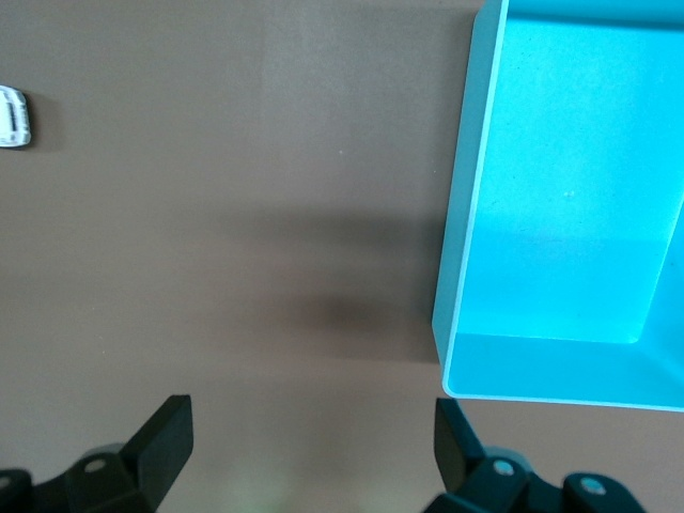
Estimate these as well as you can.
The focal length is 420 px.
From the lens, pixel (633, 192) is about 38.6 cm away.
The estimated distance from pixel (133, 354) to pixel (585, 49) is 52.7 cm.
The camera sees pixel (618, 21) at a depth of 34.3 cm.
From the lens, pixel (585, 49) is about 35.1 cm away.
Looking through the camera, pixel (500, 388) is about 34.4 cm away.
